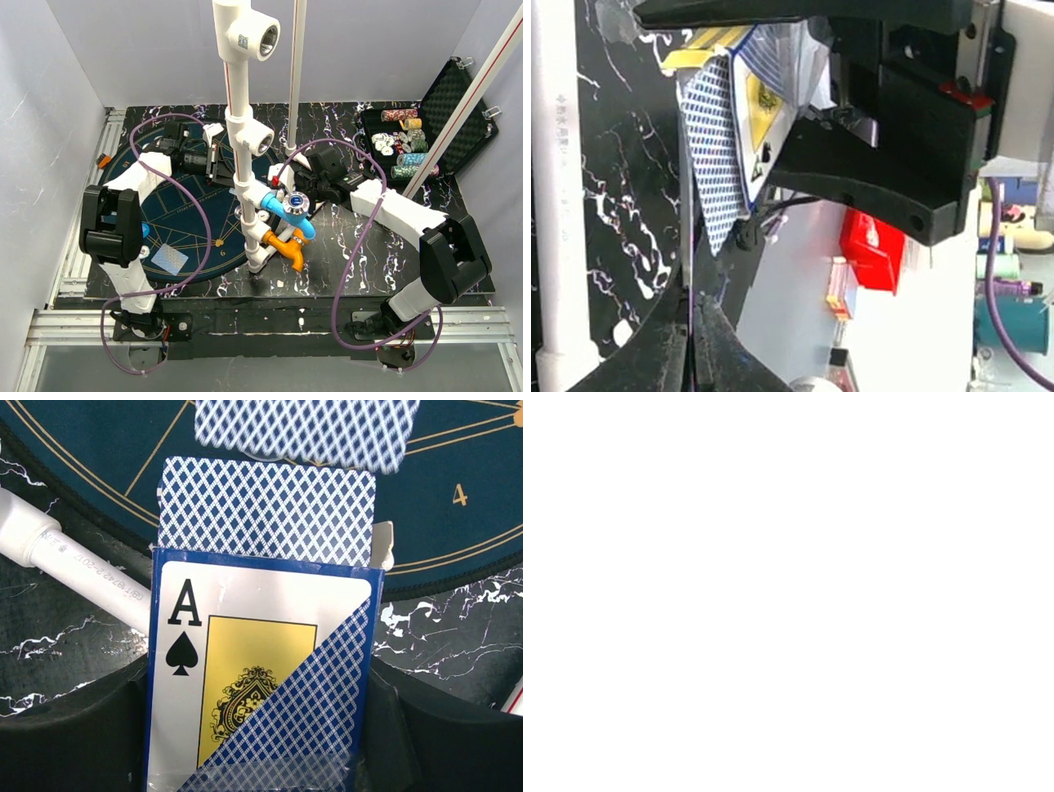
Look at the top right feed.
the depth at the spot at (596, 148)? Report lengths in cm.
37.7
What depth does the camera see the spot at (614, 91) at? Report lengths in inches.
15.6
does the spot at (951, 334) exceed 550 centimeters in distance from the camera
no
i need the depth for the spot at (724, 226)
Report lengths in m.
0.220
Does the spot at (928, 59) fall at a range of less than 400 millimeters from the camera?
yes
